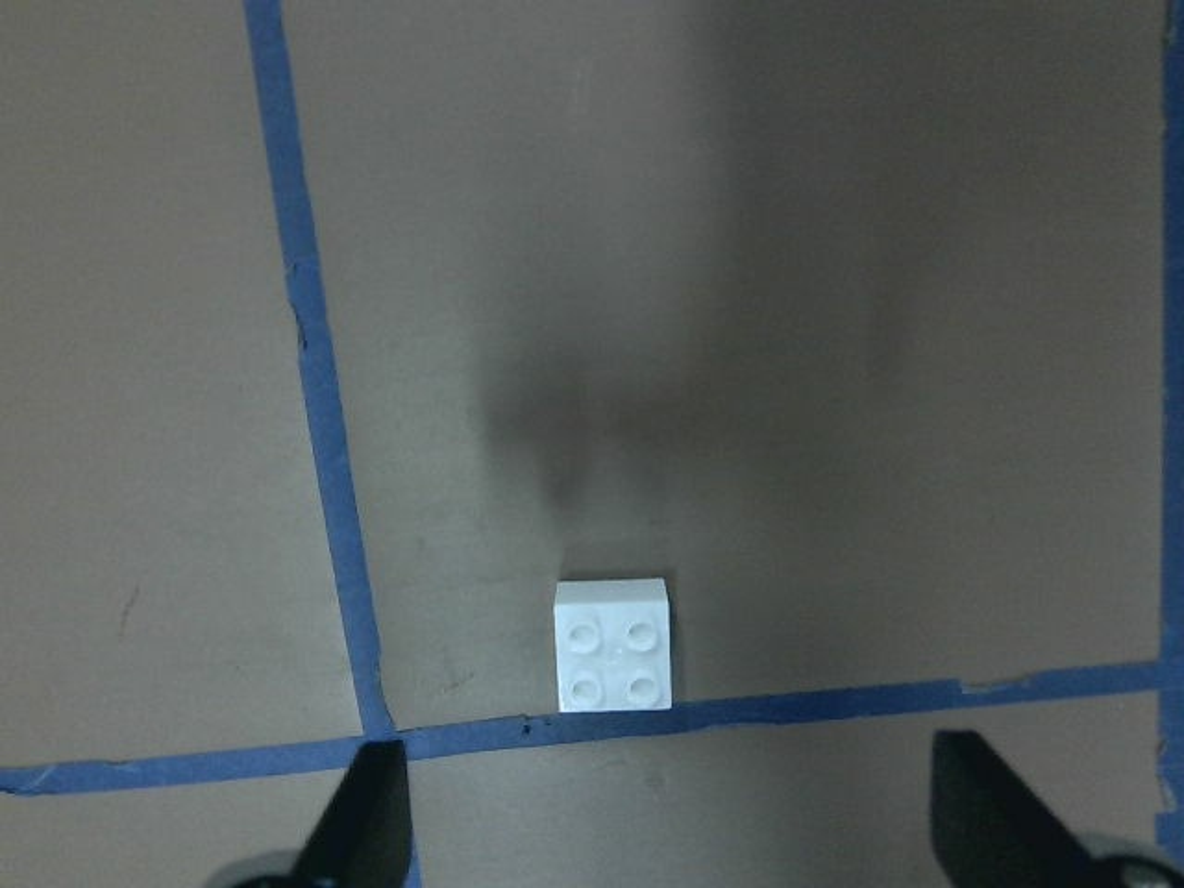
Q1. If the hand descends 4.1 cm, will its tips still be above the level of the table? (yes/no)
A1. Yes

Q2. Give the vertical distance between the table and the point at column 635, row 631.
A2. It's 1.5 cm up.

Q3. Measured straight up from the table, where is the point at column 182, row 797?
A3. It's 0.0 cm up.

